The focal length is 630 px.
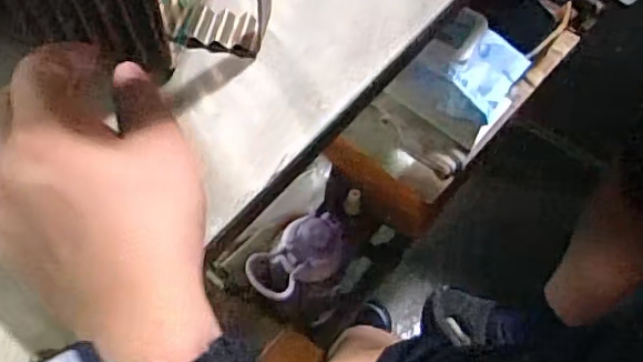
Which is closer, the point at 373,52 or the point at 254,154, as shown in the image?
the point at 254,154

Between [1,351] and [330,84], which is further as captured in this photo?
[330,84]

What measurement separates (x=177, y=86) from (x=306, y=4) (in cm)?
9.8

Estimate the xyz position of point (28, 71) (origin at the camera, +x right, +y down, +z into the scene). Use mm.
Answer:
(-126, -47, 273)

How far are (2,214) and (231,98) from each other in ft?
0.454

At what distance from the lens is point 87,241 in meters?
0.241

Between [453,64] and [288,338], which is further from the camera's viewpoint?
[288,338]

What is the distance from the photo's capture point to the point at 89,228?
24.2cm

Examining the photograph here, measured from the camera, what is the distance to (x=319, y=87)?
1.197 feet

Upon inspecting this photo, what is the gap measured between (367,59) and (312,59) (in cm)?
3.3

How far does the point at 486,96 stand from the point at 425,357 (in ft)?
0.818

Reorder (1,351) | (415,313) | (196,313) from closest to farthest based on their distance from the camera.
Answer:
(196,313) → (1,351) → (415,313)

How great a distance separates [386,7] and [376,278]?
1.720 ft

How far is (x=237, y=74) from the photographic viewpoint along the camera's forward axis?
36.8cm

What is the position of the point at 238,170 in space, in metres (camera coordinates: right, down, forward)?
(-0.043, -0.006, 0.333)

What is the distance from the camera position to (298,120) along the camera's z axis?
0.351m

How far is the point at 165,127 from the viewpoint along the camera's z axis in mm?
280

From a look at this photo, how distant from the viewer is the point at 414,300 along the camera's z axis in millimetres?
1102

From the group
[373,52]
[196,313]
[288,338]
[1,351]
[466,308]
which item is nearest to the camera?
[196,313]

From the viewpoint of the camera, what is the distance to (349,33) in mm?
387

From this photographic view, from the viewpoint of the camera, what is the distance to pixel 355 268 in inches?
33.21

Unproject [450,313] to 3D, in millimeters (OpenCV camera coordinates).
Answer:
(204, 209, 1002)

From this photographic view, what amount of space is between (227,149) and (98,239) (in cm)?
11.0
